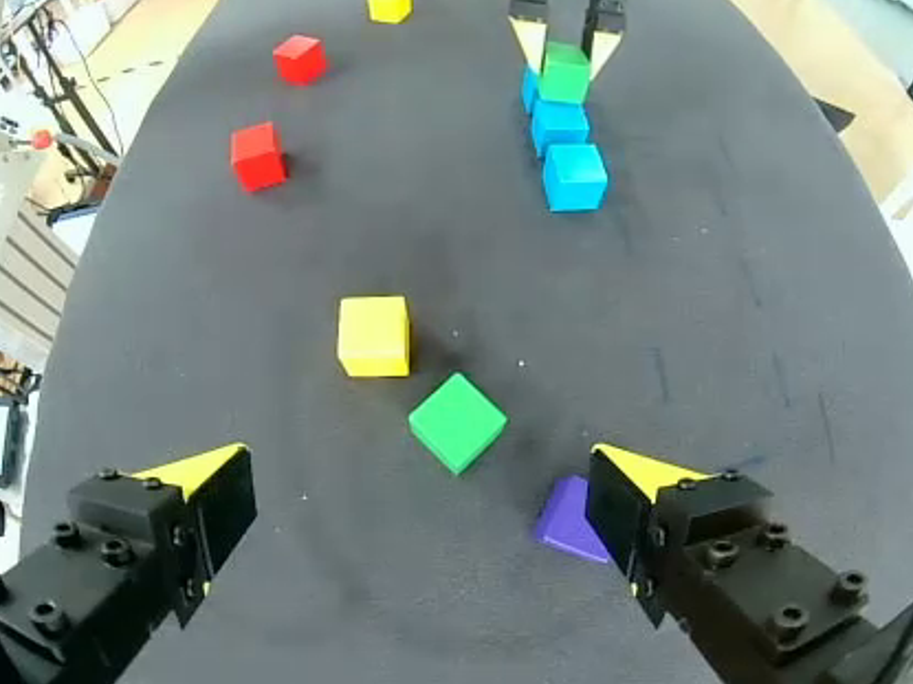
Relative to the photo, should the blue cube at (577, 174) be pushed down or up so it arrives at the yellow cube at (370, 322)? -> down
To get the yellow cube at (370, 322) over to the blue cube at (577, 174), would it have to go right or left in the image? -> right
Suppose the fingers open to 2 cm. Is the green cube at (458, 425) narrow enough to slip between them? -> no
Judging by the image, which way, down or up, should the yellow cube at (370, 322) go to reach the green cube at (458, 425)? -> down
